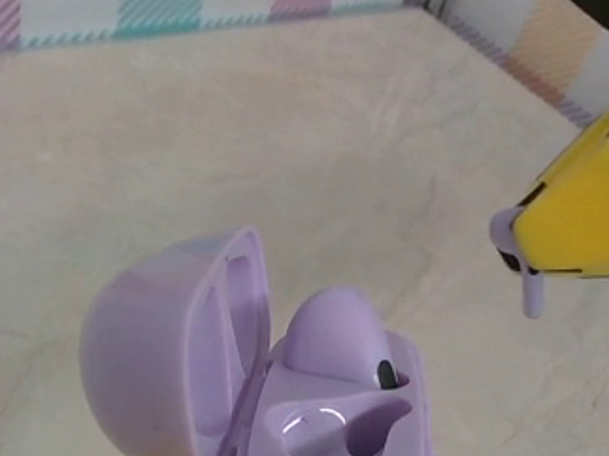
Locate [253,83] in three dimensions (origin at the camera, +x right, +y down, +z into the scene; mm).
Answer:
(-43, -124, 642)

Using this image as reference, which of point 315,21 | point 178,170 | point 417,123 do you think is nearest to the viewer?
point 178,170

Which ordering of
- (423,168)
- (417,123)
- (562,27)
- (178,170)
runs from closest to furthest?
(178,170)
(423,168)
(417,123)
(562,27)

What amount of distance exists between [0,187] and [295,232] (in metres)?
0.190

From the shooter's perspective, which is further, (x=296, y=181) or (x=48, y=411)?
(x=296, y=181)

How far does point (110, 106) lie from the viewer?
0.561 m

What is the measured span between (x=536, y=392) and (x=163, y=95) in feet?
1.170

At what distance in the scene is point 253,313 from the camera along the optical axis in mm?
97

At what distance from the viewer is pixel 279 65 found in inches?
26.70

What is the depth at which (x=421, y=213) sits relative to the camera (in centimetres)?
56.7

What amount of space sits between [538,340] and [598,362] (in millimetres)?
45

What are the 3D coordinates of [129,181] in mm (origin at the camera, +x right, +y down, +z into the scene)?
(-118, -31, 504)

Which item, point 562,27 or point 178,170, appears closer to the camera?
point 178,170

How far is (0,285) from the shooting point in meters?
0.410

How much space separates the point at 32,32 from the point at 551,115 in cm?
50.0

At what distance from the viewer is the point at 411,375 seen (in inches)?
3.51

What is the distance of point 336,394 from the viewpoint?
8.3 centimetres

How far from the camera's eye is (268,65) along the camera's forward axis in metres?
0.672

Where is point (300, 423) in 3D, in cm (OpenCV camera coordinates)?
(0.0, 2.1, 8.0)

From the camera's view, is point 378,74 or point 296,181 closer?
point 296,181

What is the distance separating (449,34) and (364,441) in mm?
810

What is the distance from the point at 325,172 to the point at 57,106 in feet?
0.664

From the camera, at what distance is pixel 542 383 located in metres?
0.466
